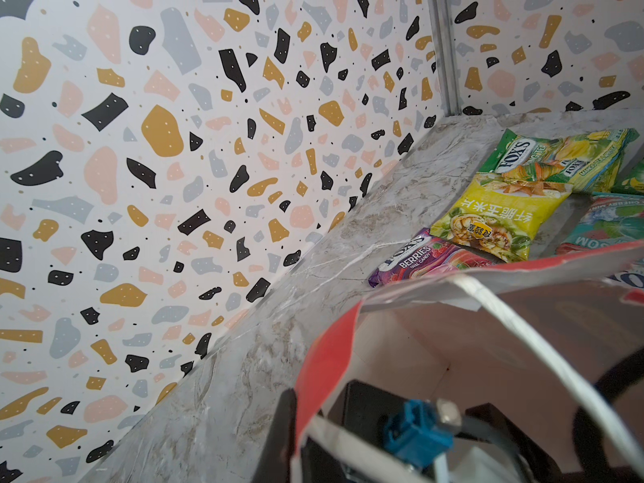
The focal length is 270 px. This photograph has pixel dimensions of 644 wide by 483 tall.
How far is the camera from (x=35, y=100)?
1.022 feet

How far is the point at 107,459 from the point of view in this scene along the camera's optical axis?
434 millimetres

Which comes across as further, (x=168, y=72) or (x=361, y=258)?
(x=361, y=258)

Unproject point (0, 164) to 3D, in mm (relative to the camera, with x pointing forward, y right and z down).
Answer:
(304, -394, -88)

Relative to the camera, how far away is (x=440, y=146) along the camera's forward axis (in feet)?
2.128

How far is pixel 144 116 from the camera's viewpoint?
0.381m

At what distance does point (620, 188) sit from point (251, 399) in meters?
0.569

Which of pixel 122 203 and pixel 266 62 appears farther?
pixel 266 62

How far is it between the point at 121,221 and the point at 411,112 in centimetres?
66.6

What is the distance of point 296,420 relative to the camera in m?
0.078

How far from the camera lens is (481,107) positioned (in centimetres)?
72.2

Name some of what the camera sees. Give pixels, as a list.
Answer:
- paper bag [322, 355]

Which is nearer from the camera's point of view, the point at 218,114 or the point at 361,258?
the point at 218,114

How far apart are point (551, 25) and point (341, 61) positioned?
1.266 ft

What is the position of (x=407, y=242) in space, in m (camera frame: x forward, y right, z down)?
(0.494, 0.150, 0.003)

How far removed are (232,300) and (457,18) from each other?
29.81 inches

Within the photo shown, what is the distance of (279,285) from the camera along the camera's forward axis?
578 mm

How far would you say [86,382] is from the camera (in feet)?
1.363
